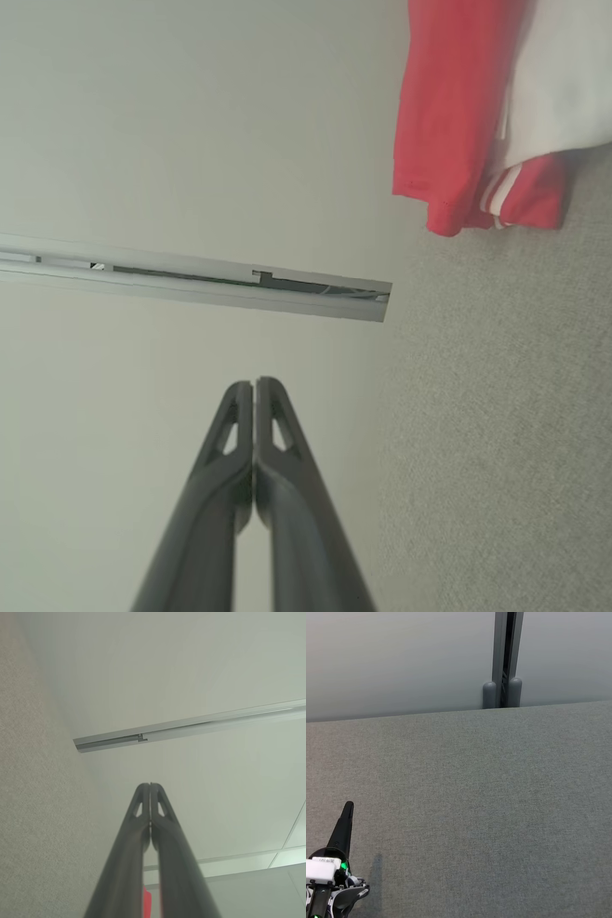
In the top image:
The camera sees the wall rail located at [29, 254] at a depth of 72 centimeters.
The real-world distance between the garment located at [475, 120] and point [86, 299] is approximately 67 centimeters.
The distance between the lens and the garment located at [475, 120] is 27 centimeters.
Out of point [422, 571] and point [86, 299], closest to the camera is point [422, 571].
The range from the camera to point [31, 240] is 72 centimeters.
